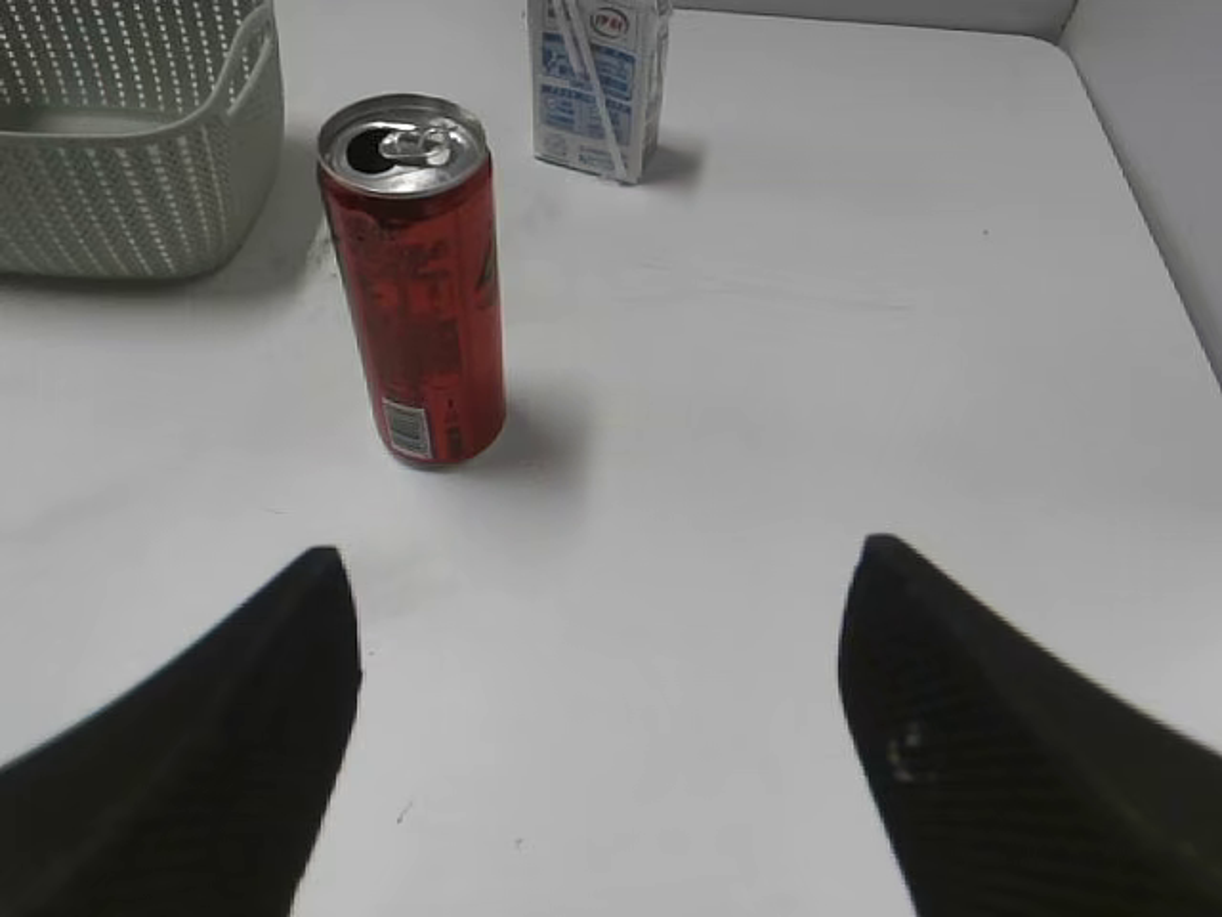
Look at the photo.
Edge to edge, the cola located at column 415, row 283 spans 5.2 cm.
